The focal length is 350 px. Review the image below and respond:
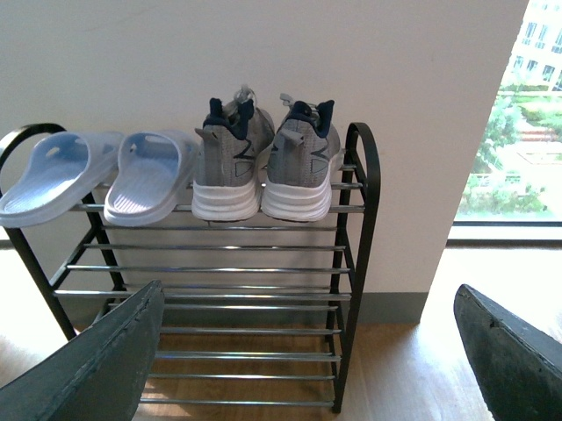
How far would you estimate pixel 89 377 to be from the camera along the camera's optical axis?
66 mm

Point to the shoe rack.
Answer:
[351, 264]

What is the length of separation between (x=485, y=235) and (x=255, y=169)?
1154 mm

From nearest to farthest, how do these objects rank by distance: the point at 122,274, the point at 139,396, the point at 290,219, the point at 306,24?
1. the point at 139,396
2. the point at 290,219
3. the point at 306,24
4. the point at 122,274

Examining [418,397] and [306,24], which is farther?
[418,397]

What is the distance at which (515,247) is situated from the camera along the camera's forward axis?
1.241 meters

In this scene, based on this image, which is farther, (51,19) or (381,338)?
(381,338)

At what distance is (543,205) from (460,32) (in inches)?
39.41

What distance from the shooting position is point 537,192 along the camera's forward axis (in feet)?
3.909

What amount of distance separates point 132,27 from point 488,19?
51.6 centimetres

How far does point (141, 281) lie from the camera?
78.1 centimetres

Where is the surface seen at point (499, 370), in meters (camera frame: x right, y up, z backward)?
(0.051, -0.036, -0.081)

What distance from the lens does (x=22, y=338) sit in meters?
0.872

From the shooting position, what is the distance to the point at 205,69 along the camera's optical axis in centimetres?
53.4

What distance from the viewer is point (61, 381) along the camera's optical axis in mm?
62

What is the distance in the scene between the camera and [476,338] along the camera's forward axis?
88 millimetres

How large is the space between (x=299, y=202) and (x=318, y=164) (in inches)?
1.79

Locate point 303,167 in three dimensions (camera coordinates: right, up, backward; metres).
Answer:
(0.023, 0.049, -0.361)
